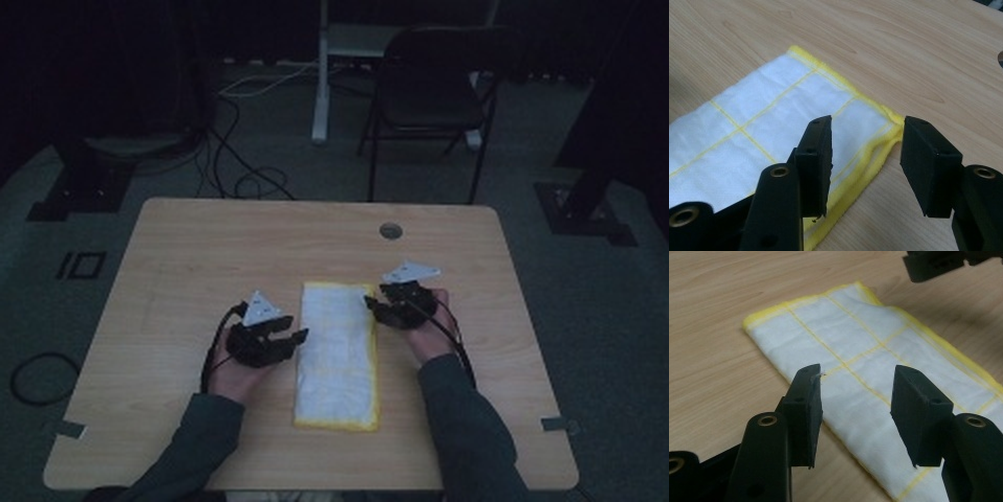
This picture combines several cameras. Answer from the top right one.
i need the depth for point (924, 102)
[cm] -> I'd say 19.9 cm.
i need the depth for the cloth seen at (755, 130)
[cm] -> I'd say 17.1 cm.
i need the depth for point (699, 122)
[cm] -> I'd say 17.7 cm.
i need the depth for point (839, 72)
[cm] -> I'd say 21.7 cm.
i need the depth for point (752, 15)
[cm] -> I'd say 26.5 cm.
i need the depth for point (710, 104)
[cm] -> I'd say 18.8 cm.
